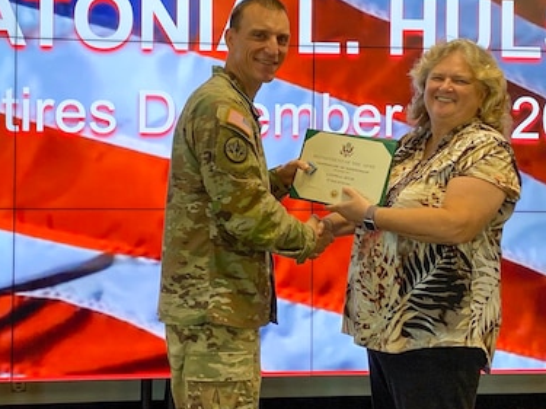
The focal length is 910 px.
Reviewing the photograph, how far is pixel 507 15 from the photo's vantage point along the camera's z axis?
3451 millimetres

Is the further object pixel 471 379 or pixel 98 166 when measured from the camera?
pixel 98 166

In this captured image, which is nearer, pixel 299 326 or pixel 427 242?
pixel 427 242

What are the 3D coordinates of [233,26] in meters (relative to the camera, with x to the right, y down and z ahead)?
(-0.09, -0.41, 2.12)

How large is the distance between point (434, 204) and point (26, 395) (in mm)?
2719

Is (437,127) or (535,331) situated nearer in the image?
(437,127)

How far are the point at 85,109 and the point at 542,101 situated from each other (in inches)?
67.1

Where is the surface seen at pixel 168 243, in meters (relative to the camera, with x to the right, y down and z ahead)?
(-0.24, 0.09, 2.13)

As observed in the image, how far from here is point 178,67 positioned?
3293mm

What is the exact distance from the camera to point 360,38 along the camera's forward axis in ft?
11.0

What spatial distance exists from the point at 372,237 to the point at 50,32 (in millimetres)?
1613

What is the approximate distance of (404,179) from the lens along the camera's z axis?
2173 millimetres

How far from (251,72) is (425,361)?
771 mm

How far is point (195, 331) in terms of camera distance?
2.07 metres

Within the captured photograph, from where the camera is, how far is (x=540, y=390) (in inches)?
175

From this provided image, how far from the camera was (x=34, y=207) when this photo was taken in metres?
3.24

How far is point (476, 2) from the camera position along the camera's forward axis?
11.3 feet

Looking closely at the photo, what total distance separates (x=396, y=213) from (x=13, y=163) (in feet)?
5.68

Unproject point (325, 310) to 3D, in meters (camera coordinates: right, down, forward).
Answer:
(0.20, 0.40, 3.41)

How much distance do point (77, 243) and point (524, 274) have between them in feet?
5.51

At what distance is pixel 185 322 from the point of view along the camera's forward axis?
207 cm
